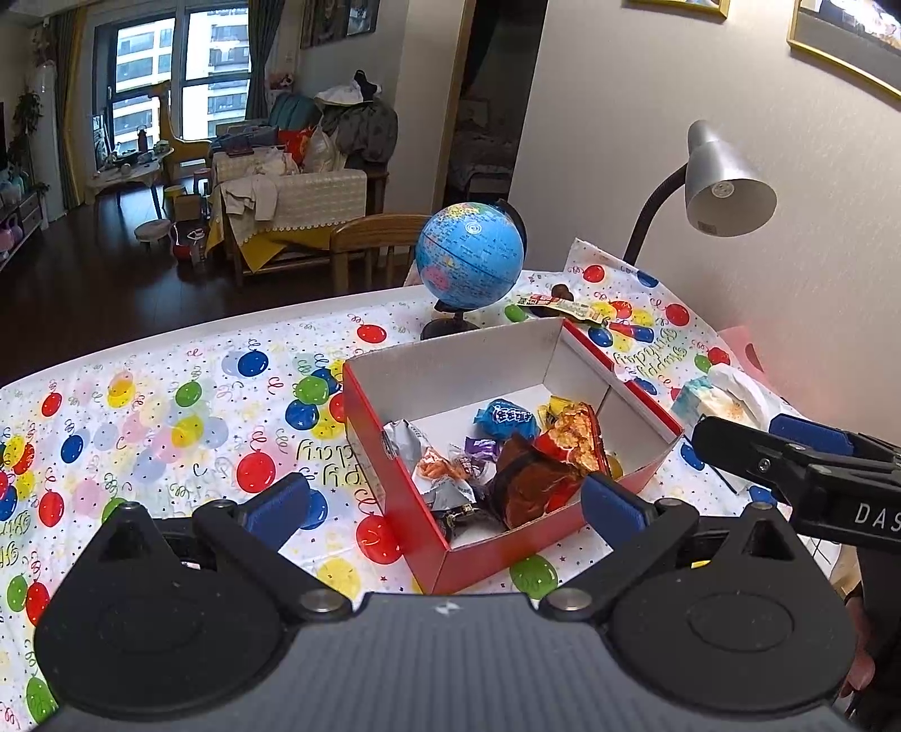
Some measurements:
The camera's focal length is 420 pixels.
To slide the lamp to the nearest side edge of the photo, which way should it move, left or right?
right
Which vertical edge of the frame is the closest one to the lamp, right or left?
right
